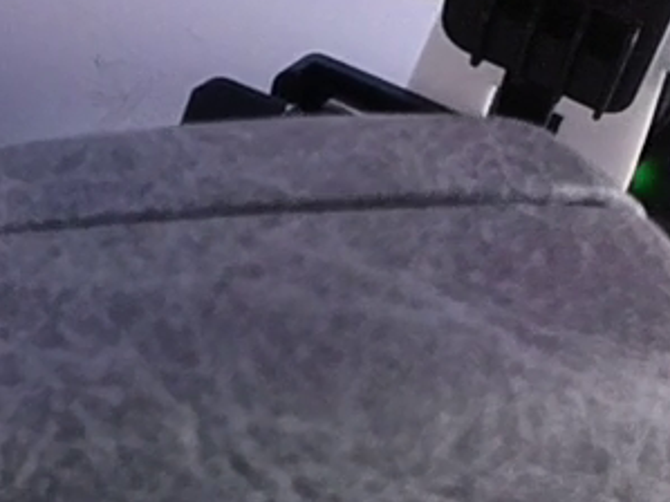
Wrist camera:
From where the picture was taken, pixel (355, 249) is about 4.4 cm away.
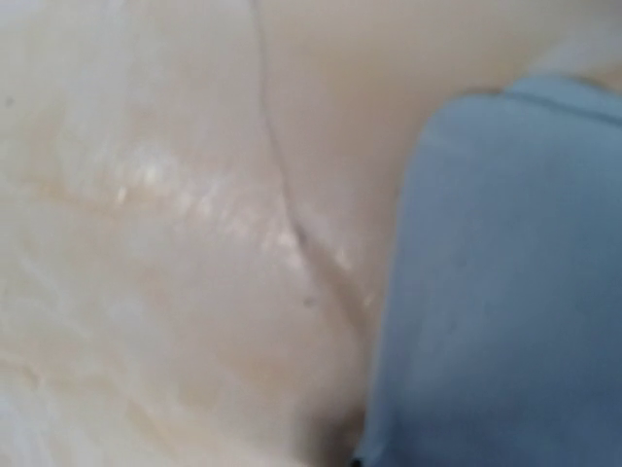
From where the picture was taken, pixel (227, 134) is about 8.7 cm away.
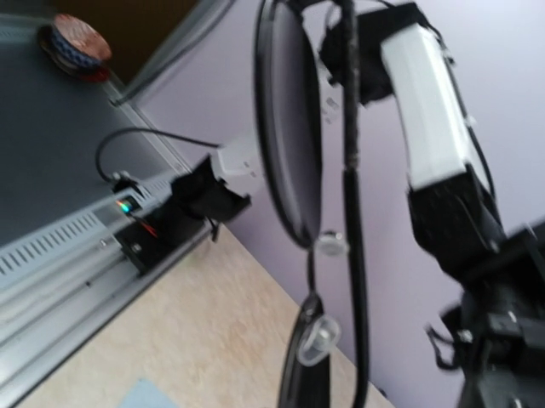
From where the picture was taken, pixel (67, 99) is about 67.3 cm away.
